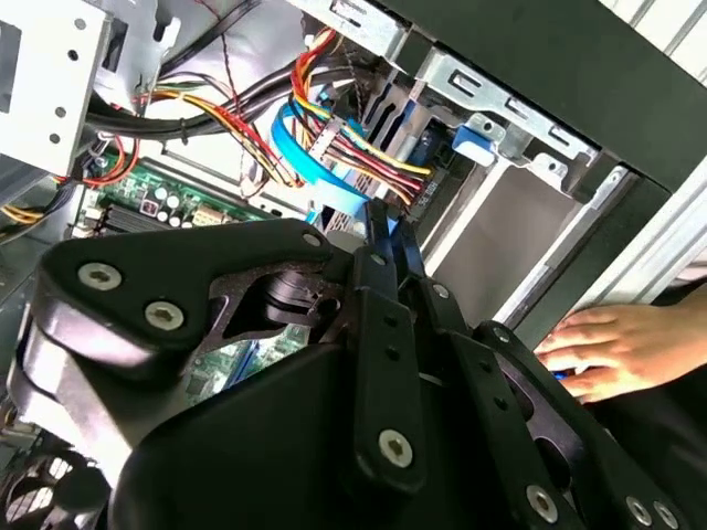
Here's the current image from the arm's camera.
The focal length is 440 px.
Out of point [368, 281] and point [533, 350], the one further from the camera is point [533, 350].
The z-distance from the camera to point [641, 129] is 6.5 inches.
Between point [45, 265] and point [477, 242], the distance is 10.3 inches.
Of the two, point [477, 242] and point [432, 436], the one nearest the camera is point [432, 436].
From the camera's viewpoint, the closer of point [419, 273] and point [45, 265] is point [45, 265].
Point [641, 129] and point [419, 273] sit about 4.3 inches from each other.
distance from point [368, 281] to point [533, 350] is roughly 5.6 inches
